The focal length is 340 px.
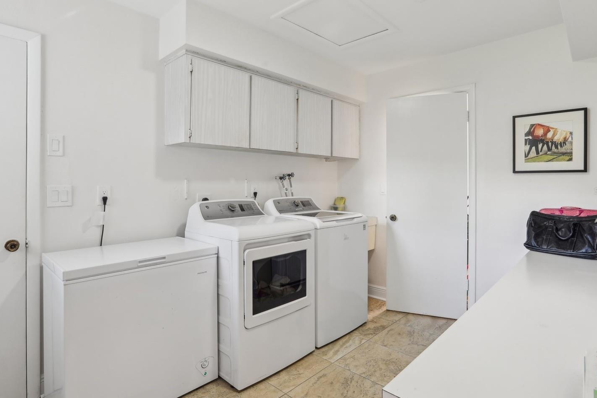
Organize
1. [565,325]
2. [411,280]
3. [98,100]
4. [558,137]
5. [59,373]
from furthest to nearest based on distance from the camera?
[411,280] → [558,137] → [98,100] → [59,373] → [565,325]

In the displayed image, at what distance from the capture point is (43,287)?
2.03 m

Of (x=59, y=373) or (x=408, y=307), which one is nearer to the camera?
(x=59, y=373)

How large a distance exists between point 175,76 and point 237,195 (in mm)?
1107

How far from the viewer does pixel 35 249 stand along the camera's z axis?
2033 millimetres

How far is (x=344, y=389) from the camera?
7.05 feet

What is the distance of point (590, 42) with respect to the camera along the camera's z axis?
2.19 metres

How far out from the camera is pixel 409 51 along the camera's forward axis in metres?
3.18

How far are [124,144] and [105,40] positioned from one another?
72 centimetres

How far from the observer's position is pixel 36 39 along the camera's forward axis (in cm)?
199

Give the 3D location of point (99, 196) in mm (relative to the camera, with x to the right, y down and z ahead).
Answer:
(-1346, -20, 2266)

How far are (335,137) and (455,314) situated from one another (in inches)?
82.0

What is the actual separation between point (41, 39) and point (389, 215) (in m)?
3.15

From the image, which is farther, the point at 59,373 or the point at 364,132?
the point at 364,132

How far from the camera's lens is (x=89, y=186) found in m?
2.22

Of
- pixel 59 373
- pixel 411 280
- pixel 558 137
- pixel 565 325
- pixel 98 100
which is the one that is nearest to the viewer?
pixel 565 325

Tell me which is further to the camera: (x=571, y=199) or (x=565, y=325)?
(x=571, y=199)

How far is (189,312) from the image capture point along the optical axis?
207 cm

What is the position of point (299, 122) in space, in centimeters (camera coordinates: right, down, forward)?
(1, -72, 316)

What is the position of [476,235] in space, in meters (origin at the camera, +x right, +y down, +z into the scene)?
(1.63, 0.34, 3.12)

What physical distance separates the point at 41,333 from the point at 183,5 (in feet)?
7.55

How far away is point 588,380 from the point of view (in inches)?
29.5

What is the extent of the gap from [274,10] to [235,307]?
6.89 feet
